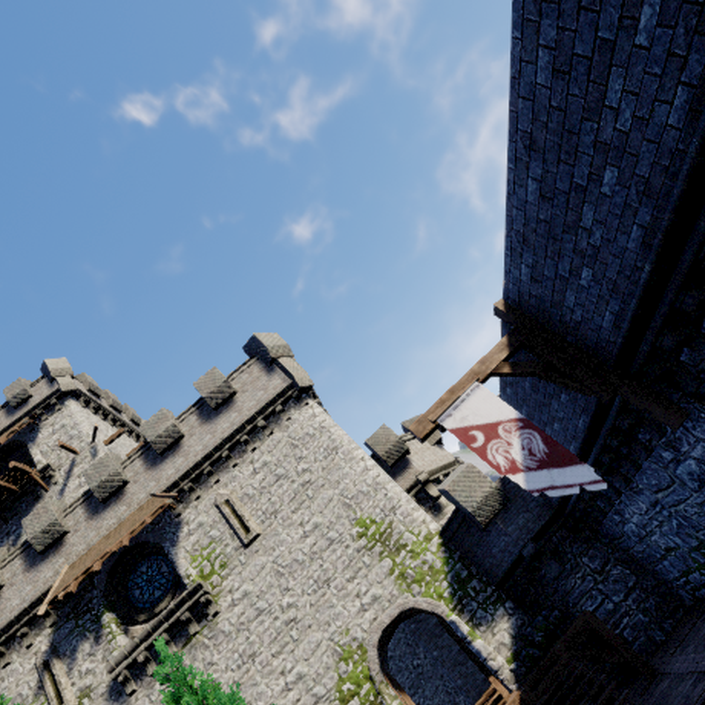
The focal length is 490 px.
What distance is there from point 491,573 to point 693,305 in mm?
13158

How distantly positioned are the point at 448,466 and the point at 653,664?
42.8 feet

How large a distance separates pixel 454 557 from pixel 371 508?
3604mm

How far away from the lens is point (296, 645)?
17127mm

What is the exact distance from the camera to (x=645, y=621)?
567 inches

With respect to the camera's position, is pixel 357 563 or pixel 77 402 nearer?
pixel 357 563

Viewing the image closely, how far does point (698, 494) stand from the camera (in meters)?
10.1

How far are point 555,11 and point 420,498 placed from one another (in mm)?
21219

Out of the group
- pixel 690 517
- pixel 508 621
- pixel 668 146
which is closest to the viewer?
pixel 668 146

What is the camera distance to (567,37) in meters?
5.50

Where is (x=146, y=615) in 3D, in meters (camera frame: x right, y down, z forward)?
(-8.03, 10.34, 19.46)

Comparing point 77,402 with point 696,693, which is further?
point 77,402

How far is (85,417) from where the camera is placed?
108ft

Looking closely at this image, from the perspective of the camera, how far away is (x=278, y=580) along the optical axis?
18.5 meters

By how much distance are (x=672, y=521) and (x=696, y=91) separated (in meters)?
10.7

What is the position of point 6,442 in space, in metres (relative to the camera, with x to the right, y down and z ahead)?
(-22.26, 5.86, 32.65)

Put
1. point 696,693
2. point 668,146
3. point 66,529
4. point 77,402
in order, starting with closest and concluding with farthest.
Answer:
point 668,146
point 696,693
point 66,529
point 77,402

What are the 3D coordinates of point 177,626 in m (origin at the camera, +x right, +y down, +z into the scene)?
(-6.51, 10.25, 18.48)

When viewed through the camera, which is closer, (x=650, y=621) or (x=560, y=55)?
(x=560, y=55)

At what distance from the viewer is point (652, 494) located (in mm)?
11638

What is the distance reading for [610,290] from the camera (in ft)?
24.8

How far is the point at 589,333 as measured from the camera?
28.5 ft

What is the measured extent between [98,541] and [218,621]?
21.0ft
